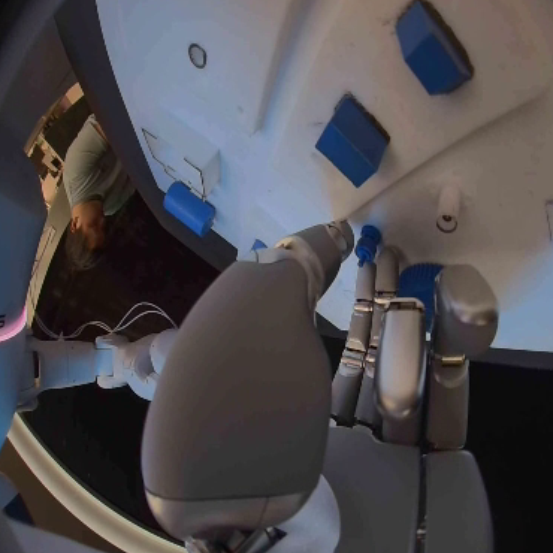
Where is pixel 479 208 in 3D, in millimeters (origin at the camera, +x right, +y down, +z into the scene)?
(87, -28, 59)

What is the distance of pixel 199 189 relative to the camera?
0.17 metres

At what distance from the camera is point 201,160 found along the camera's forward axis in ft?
0.48

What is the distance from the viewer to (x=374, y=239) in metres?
0.12

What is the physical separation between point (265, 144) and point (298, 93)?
4.3 centimetres

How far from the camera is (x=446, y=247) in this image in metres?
0.09

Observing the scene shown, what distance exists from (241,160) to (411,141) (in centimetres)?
11.7

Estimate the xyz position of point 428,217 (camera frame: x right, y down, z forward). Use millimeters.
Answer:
(77, -27, 85)

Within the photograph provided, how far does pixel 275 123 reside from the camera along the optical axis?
10.1cm

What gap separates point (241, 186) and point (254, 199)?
1.5 centimetres

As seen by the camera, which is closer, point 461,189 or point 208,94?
point 461,189

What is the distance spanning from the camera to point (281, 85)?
0.08 metres

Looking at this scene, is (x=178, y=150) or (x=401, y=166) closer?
(x=401, y=166)

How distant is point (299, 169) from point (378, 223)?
54 millimetres

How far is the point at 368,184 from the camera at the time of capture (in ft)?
0.29

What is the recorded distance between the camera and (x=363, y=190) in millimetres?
93

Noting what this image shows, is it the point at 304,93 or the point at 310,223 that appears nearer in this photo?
the point at 304,93

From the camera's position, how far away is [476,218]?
0.208 ft

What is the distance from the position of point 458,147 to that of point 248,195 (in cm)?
15.6

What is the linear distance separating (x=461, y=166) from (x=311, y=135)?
2.60 inches

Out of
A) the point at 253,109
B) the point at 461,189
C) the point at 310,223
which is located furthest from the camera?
the point at 310,223

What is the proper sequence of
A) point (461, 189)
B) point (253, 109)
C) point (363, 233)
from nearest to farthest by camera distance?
point (461, 189)
point (253, 109)
point (363, 233)

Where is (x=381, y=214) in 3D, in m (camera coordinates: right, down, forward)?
(0.060, -0.030, 0.106)
